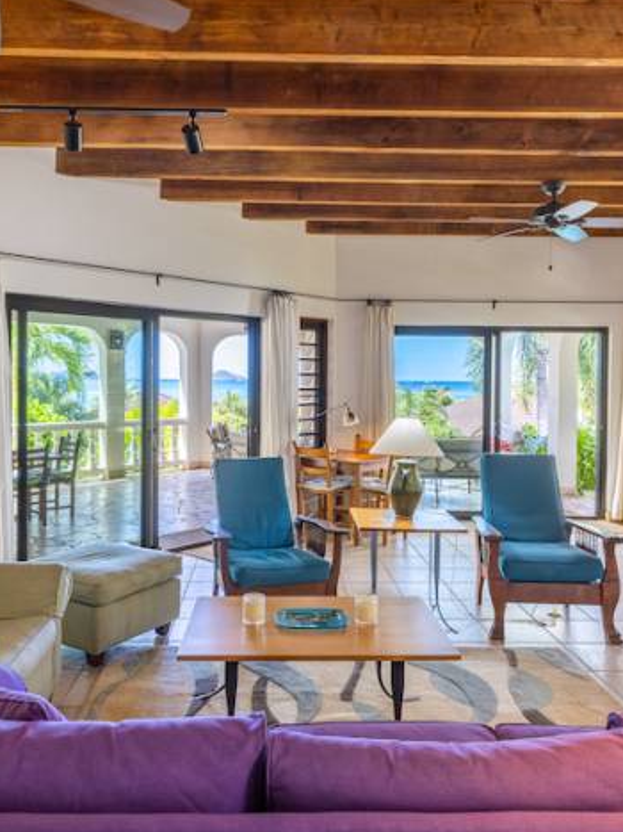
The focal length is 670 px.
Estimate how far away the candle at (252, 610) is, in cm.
292.4
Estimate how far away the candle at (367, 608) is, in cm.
293.8
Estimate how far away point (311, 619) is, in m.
2.963
